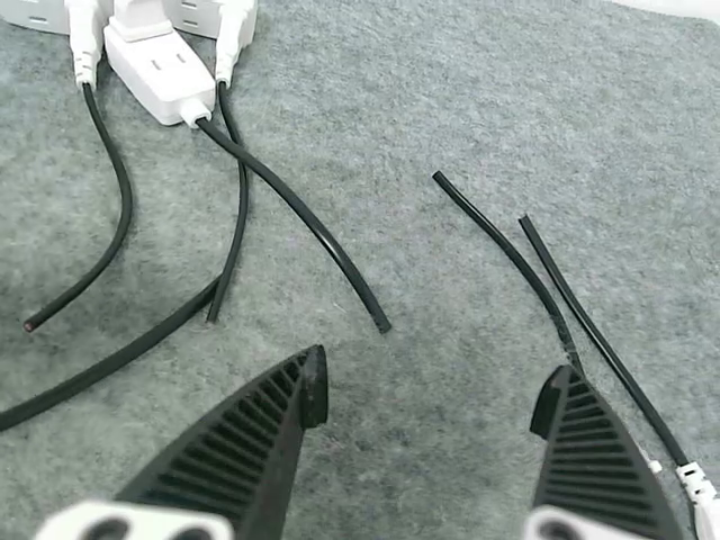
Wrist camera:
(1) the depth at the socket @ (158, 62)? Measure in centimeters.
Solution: 21.3 centimeters
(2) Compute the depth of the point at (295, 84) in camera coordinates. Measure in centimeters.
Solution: 25.3 centimeters
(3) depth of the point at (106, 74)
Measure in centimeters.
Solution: 22.5 centimeters
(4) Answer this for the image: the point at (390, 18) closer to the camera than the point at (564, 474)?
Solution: no
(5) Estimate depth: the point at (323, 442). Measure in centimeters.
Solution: 17.5 centimeters
